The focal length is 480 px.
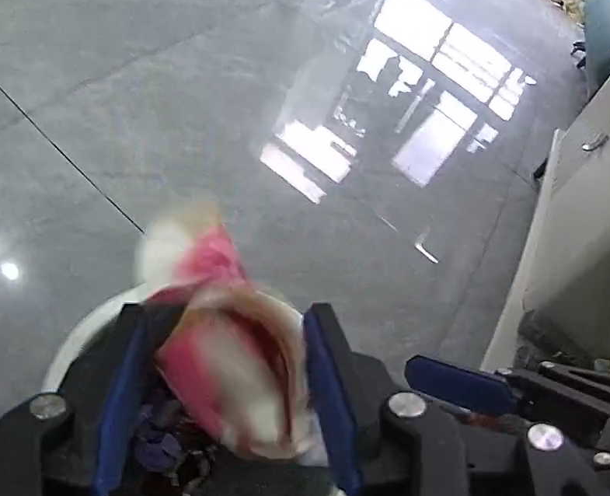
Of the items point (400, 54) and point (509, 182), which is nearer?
point (509, 182)

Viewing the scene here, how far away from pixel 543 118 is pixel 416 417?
5.457 ft

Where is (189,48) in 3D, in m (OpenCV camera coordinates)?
(-0.250, -0.445, 0.980)

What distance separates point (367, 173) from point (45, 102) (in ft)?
2.129

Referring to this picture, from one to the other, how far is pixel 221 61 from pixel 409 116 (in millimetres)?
474

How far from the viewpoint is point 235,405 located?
105mm

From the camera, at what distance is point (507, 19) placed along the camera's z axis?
193.1cm

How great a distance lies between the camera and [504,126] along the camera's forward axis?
4.293 ft

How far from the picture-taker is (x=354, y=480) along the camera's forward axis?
0.071m

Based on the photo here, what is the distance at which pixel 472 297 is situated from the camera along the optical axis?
89.0 cm

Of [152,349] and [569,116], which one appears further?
[569,116]

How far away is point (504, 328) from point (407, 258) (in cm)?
24.8

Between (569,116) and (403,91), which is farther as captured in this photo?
(569,116)

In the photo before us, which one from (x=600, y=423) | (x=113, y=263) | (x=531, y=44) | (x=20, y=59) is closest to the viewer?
(x=600, y=423)

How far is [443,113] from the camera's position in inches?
47.42

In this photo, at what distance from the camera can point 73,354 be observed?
1.043ft

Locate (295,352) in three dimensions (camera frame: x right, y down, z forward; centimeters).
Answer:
(-0.2, 2.5, 11.1)

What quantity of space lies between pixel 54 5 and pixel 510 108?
1.355 metres

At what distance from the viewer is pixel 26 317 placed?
56.5 cm

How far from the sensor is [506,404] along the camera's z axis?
0.187m

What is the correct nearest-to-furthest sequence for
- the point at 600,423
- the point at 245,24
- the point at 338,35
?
the point at 600,423 < the point at 245,24 < the point at 338,35

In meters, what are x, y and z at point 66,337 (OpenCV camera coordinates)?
(-0.313, 0.127, 0.576)

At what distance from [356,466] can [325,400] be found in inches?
0.75
